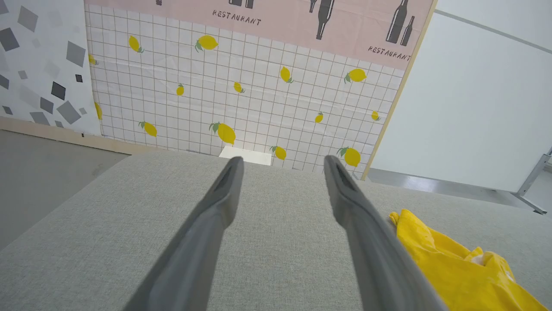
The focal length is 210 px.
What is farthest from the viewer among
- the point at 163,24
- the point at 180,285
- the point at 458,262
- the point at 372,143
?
the point at 372,143

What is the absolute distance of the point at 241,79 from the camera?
0.85 metres

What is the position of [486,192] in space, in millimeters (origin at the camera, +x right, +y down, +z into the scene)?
(1424, 306, 1355)

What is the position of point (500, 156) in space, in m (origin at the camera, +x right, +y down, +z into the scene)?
(1.369, 0.055, 1.214)

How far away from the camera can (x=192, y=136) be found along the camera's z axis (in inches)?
37.65

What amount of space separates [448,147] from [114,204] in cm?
152.7

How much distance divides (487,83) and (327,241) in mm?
1348

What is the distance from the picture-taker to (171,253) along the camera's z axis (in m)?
0.06

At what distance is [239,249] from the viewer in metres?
0.25

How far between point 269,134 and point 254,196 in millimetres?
623

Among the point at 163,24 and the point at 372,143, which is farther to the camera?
the point at 372,143

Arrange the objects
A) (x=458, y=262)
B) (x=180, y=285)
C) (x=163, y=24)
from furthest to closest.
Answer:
(x=163, y=24), (x=458, y=262), (x=180, y=285)

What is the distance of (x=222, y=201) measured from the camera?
0.08 meters

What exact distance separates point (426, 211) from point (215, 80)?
80.6cm

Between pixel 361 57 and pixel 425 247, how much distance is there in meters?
0.74

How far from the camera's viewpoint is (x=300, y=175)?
0.44 meters

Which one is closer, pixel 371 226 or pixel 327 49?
pixel 371 226

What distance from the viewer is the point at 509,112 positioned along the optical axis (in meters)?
1.10

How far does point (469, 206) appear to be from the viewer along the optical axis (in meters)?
0.46

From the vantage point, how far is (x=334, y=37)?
791mm

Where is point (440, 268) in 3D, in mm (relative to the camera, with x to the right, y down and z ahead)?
(190, 141, 234)

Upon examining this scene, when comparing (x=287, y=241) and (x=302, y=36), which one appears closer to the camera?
(x=287, y=241)

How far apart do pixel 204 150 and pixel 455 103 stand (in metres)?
1.31
